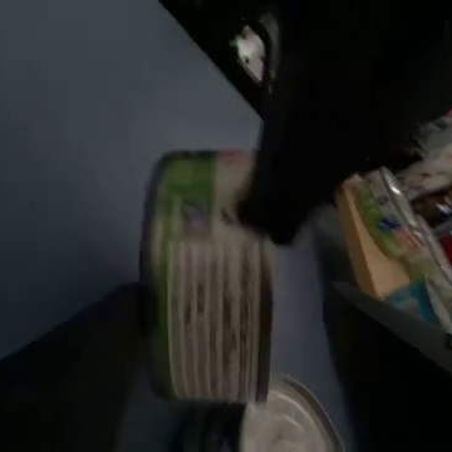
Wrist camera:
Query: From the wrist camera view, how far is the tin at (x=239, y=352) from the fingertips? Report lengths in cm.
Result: 1.5
